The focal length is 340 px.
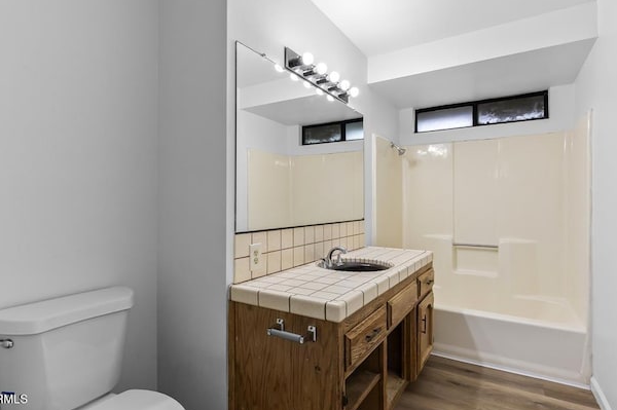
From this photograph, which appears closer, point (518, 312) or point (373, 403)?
point (373, 403)

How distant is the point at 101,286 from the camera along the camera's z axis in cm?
155

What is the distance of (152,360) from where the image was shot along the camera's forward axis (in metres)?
1.76

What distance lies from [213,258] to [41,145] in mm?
802

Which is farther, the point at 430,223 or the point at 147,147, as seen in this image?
the point at 430,223

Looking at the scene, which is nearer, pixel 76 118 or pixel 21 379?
pixel 21 379

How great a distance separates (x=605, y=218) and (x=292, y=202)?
184cm

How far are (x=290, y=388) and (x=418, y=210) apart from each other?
268 centimetres

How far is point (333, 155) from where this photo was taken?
2.38 meters

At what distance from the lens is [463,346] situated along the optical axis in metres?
2.70

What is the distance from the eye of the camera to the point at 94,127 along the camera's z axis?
1.52m

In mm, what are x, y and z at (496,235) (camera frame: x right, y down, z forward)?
(1799, 295, 3288)

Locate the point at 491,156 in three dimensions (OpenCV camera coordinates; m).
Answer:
(1.76, -0.47, 3.30)

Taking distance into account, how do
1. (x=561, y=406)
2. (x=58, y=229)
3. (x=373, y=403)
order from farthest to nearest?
(x=561, y=406)
(x=373, y=403)
(x=58, y=229)

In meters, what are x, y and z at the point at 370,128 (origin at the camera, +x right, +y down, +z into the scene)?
(0.54, -0.66, 2.96)

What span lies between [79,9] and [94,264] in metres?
1.09

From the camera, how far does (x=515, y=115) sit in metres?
3.24

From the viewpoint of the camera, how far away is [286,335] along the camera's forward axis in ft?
4.40

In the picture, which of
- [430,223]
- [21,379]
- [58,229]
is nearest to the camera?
[21,379]

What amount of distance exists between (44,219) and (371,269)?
165 cm

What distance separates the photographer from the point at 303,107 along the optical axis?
2088mm

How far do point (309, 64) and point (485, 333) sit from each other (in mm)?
2316

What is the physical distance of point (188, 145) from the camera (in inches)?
65.4
